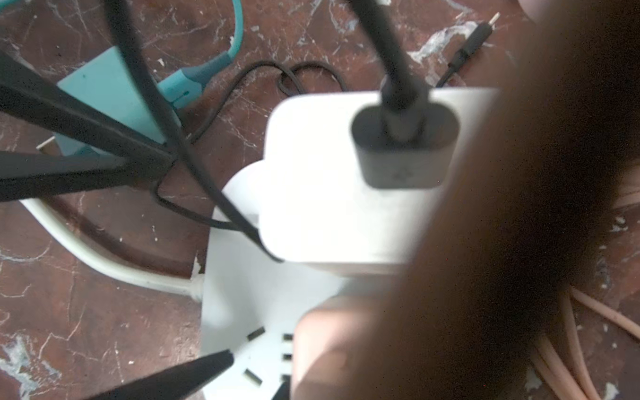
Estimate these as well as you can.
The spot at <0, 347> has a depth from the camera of 18 centimeters.
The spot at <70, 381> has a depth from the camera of 17 centimeters.
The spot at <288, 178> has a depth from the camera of 6 centimeters.
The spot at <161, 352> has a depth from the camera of 16 centimeters.
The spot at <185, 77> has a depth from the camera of 16 centimeters.
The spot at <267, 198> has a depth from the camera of 6 centimeters.
